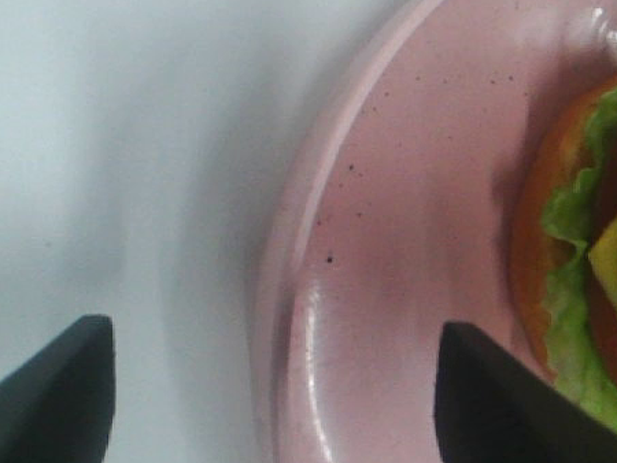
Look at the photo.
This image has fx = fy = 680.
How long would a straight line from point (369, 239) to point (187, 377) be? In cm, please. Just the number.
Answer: 5.6
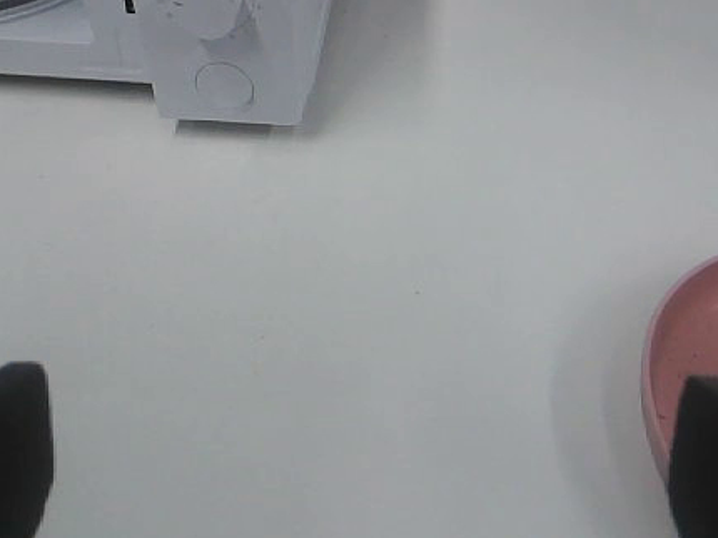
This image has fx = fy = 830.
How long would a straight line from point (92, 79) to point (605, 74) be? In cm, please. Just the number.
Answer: 33.9
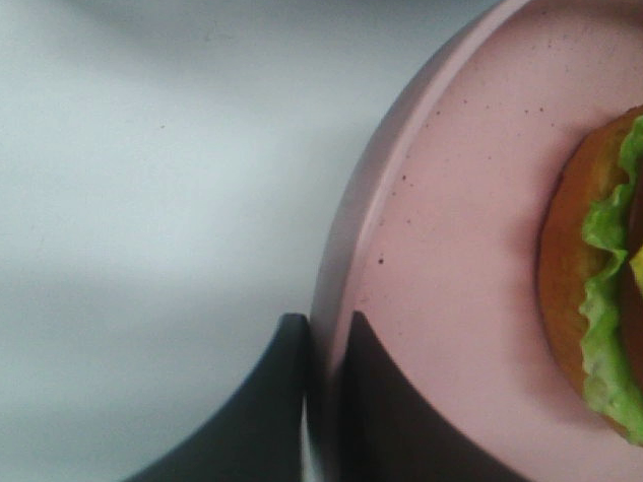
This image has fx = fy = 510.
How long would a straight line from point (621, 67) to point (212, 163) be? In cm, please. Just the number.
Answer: 16.1
